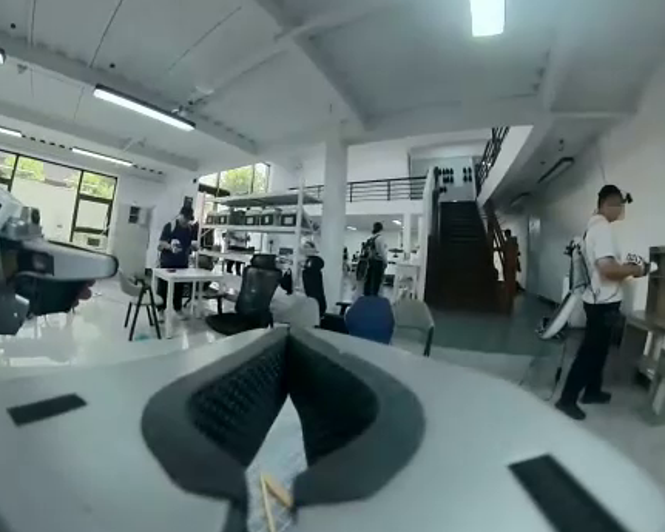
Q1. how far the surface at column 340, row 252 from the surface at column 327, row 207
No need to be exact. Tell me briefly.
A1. Close to 0.6 m.

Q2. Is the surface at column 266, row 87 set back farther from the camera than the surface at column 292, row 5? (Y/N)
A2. Y

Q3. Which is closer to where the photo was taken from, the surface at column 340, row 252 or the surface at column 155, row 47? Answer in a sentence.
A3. The surface at column 155, row 47 is closer.

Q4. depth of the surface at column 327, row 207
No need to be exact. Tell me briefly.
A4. About 2.8 m from the camera.

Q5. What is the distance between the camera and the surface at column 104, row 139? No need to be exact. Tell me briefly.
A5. Maybe 2.4 m.

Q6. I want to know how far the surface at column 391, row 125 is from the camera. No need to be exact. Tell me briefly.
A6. Approximately 2.5 m.

